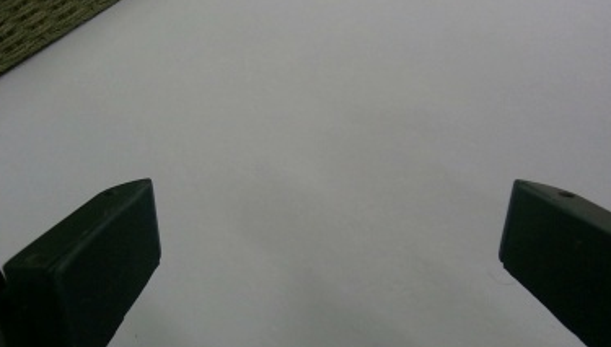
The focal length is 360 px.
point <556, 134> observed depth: 8 inches.
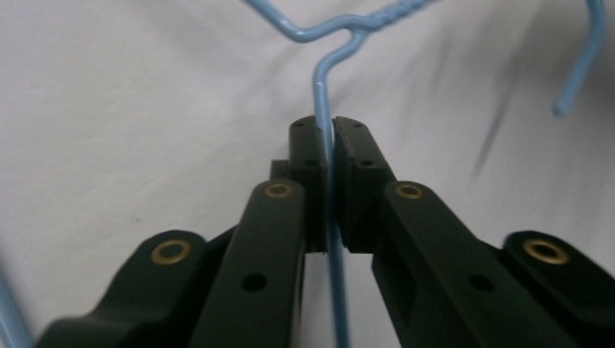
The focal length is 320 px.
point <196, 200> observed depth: 4 inches.
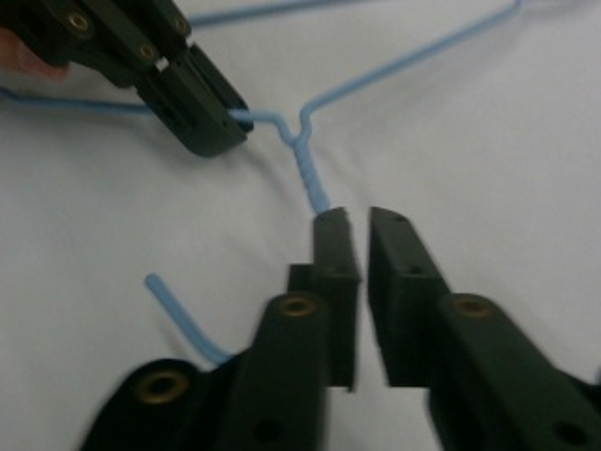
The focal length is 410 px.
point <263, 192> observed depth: 7 inches.
